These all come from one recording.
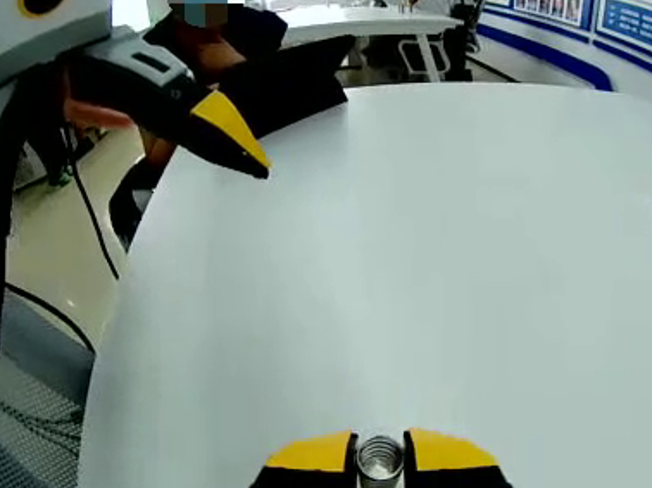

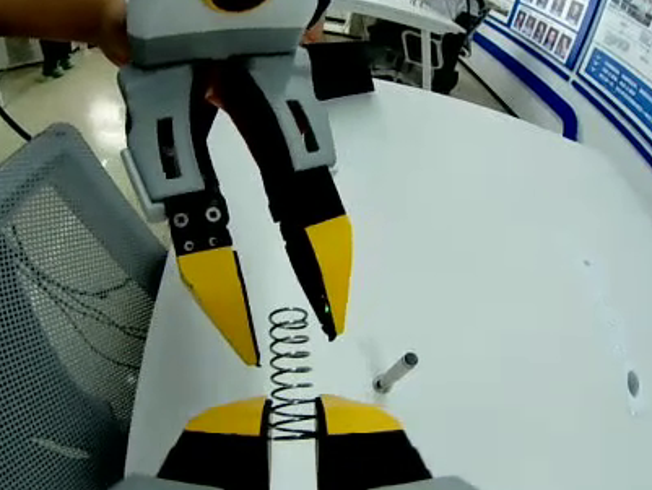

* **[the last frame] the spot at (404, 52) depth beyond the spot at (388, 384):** 1.891 m
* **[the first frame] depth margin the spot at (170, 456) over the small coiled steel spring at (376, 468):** 0.077 m
